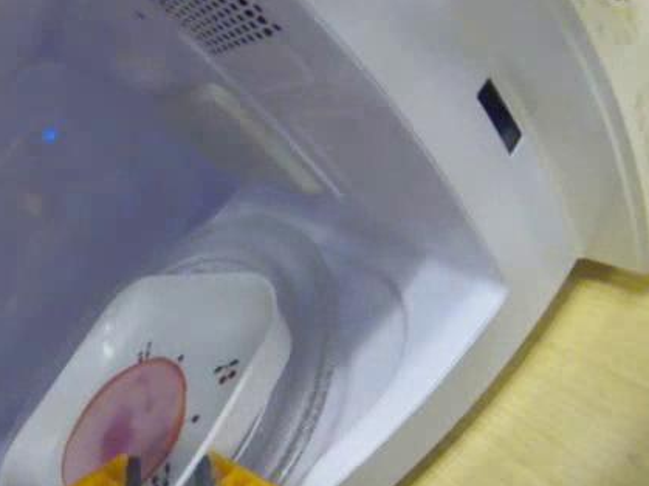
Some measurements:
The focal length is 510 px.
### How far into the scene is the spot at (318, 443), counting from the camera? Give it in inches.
6.5 inches.

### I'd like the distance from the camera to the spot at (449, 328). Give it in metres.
0.170 metres.

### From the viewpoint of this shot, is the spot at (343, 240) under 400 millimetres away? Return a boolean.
True

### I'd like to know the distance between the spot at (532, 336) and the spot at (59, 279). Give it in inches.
13.1 inches.

